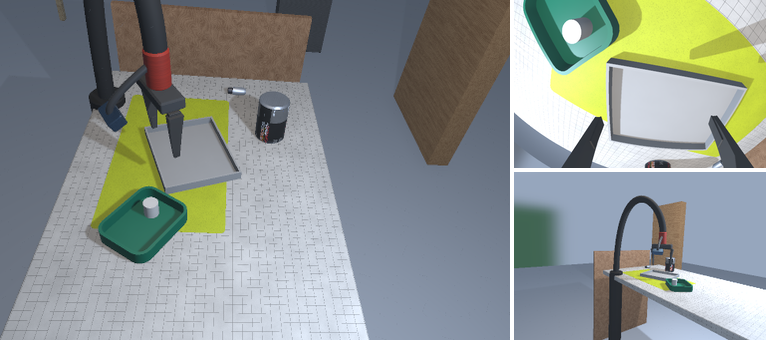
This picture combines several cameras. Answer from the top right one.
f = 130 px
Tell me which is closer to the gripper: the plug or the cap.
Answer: The cap
